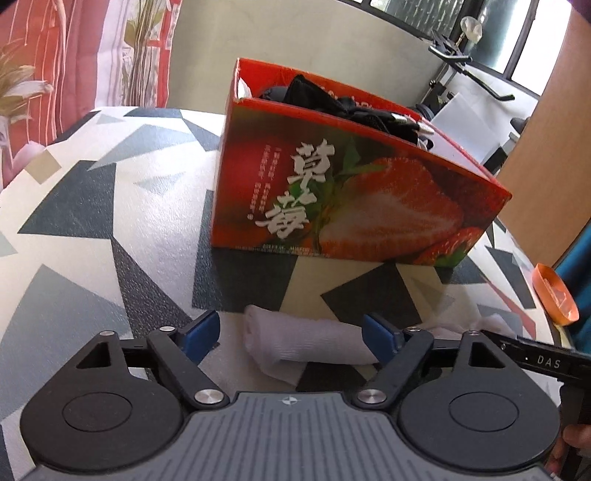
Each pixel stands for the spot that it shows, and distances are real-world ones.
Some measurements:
Measured point to point, the point at column 217, row 35 and the point at column 342, row 42 are 71.6 centimeters apart.
Measured point to point, the point at column 154, row 157 and the point at column 500, row 96 are 160.7 centimeters apart.
Measured point to point, the point at column 173, row 73 and the point at column 492, row 249 are 167.3 centimeters apart.
The range from the camera to the point at column 500, row 96 is 97.5 centimeters.
Of the point at column 404, row 405 and the point at column 173, row 73, the more remote from the camera is the point at column 173, row 73.
Weighing the point at column 492, row 249 against the point at column 217, row 35 for camera distance, the nearer is the point at column 492, row 249.
